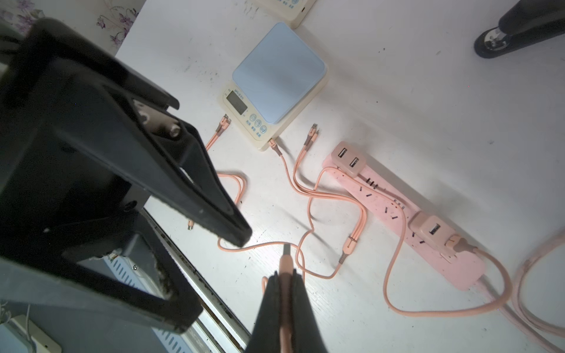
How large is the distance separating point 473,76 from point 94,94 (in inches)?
16.14

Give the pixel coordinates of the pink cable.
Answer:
[309,196]

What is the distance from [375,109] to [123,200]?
1.076 ft

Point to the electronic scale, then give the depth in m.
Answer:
(275, 89), 0.327 m

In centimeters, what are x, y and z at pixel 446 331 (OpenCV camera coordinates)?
(21.6, 19.3, 26.2)

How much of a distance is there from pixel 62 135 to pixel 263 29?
0.40 m

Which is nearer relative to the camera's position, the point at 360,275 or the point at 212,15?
the point at 360,275

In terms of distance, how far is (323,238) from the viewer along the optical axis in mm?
317

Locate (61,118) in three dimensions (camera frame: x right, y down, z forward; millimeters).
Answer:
(-76, -18, 67)

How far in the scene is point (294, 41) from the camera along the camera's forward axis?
0.32 m

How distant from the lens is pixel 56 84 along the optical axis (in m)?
0.07

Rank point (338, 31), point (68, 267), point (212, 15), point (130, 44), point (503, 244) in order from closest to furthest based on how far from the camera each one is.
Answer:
point (68, 267) < point (503, 244) < point (338, 31) < point (212, 15) < point (130, 44)

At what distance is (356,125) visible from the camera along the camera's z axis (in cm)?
31.8

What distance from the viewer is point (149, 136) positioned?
0.254ft

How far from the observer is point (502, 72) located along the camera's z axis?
272mm

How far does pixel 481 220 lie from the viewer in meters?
0.26

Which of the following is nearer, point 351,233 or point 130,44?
point 351,233

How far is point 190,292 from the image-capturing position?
0.10 meters
